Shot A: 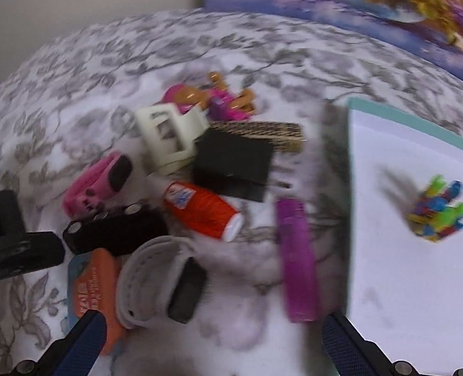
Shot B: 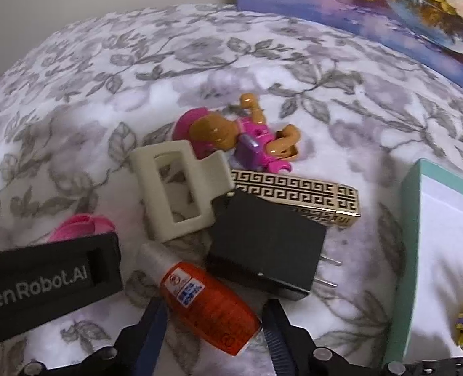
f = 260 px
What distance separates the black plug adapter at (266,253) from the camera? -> It's roughly 0.11 m from the lens.
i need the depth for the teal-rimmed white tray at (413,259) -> Approximately 0.11 m.
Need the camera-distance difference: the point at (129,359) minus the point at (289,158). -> Around -0.10 m, I think.
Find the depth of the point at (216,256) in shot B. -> It's 0.11 m away.
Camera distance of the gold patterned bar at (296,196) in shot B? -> 0.14 m from the camera.
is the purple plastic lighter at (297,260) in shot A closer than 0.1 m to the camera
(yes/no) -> No
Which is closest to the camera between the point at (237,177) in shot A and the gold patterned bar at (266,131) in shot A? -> The nearer one is the point at (237,177) in shot A.
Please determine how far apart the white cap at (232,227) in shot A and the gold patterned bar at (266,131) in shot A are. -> It comes to 0.09 m.
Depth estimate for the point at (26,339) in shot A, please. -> Roughly 0.13 m from the viewpoint.
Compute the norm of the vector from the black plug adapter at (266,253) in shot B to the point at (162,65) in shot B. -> 0.24 m
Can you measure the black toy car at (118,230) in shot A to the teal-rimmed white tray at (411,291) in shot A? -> The distance is about 0.20 m.
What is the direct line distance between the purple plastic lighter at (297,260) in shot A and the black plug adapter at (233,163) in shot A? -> They're about 0.07 m apart.
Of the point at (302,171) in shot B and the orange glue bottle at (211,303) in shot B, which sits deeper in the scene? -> The point at (302,171) in shot B is more distant.
